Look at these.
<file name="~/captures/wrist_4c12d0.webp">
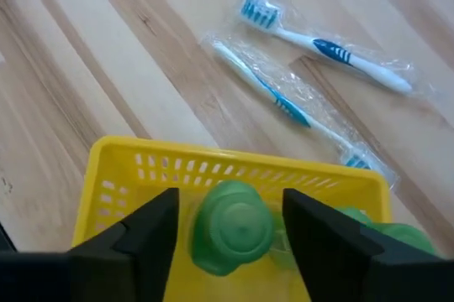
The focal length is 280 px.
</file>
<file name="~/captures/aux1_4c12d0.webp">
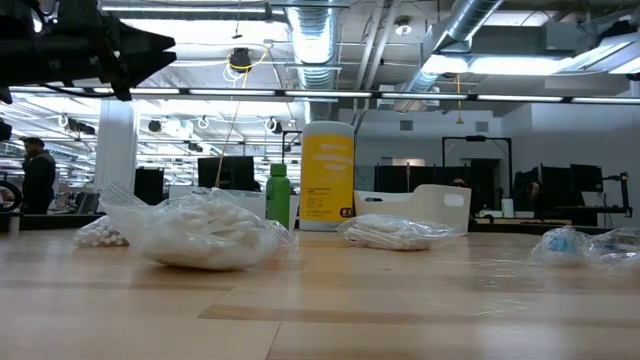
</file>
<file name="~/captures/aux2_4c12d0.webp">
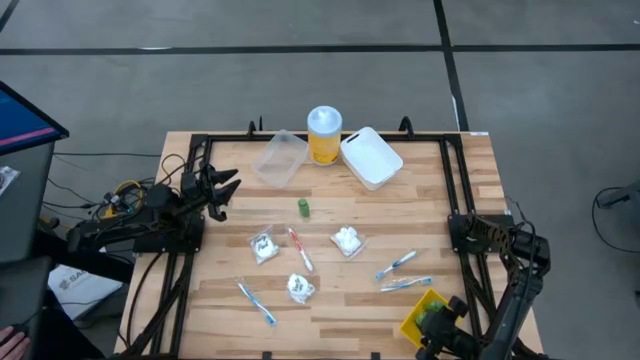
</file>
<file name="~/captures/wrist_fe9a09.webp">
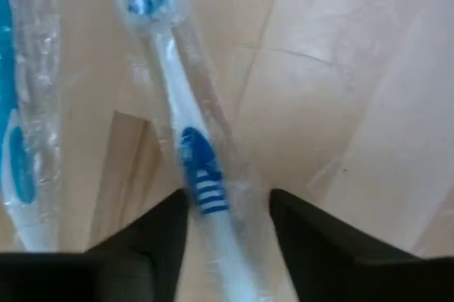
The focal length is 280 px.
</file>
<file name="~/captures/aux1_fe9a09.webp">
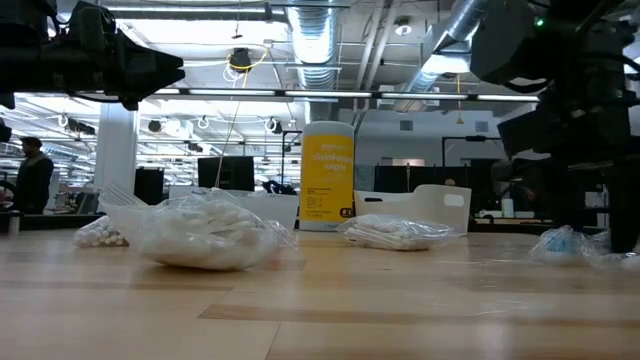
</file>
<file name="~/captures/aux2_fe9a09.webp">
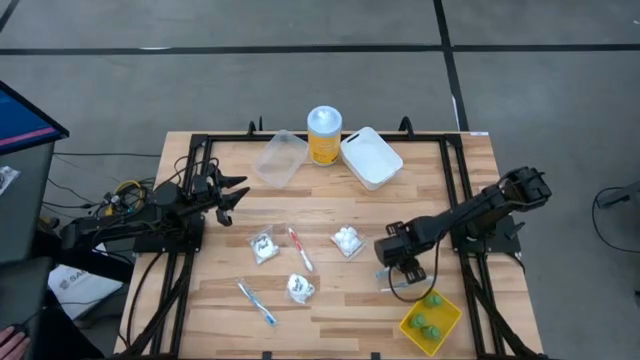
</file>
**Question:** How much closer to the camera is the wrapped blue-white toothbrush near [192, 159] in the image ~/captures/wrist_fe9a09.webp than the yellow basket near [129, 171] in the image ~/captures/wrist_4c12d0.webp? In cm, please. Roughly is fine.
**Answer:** 7 centimetres

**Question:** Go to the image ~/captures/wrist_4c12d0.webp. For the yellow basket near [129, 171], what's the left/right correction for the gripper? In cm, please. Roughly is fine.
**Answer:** left by 6 centimetres

